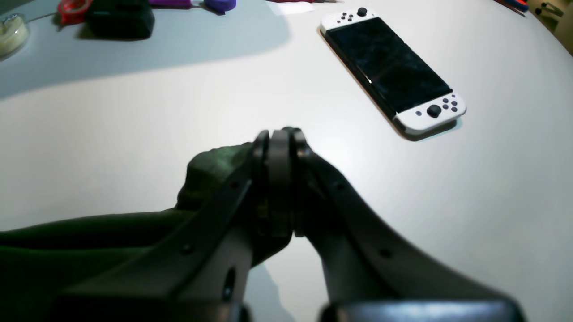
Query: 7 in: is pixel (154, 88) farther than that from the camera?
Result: Yes.
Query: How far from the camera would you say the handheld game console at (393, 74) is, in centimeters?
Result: Approx. 35.4 cm.
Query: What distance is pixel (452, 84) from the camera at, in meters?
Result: Approx. 0.378 m.
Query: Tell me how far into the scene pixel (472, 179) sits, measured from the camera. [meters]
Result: Approx. 0.293 m.
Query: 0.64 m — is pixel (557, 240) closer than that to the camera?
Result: Yes.
